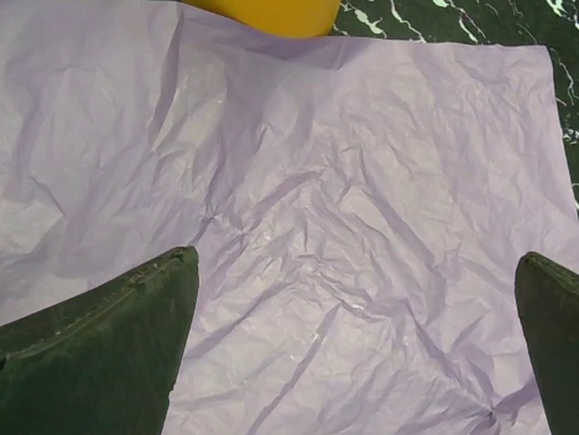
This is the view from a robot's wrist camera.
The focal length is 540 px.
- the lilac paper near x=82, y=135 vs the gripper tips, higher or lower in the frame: higher
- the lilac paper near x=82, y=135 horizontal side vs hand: left
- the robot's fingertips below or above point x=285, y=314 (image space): above
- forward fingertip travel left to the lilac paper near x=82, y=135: 159 mm
